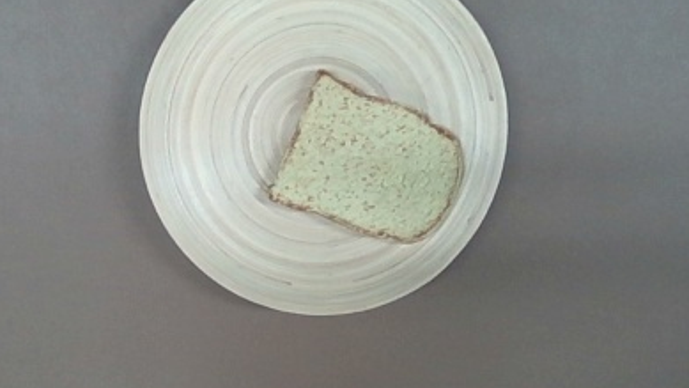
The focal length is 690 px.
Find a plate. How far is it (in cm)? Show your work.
Location: (349, 11)
Edge pixels: (195, 0), (452, 257)
Span in pixels = sqrt((452 - 195)^2 + (257 - 0)^2) = 363 px
Physical span: about 29.9 cm
Depth = focal length * physical span / span in pixels = 690 * 29.9 / 363 = 56.8 cm
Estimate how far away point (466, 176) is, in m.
0.574
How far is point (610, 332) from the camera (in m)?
0.636
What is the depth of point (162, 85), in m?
0.562
